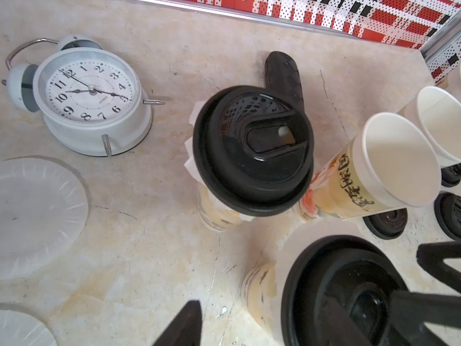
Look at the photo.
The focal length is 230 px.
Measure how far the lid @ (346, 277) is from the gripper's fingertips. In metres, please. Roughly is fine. 0.06 metres, roughly.
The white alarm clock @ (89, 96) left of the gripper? yes
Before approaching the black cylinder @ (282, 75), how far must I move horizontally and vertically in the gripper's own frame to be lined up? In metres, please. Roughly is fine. In the end effector's frame, pointing the fingers straight at the black cylinder @ (282, 75) calls for a shift of 0.04 metres to the right and 0.06 metres up.
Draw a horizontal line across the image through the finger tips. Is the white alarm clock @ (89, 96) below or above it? In the image, the white alarm clock @ (89, 96) is above the finger tips.
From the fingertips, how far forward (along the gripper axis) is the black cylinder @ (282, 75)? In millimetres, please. The black cylinder @ (282, 75): 354 millimetres.
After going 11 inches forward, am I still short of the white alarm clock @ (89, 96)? no
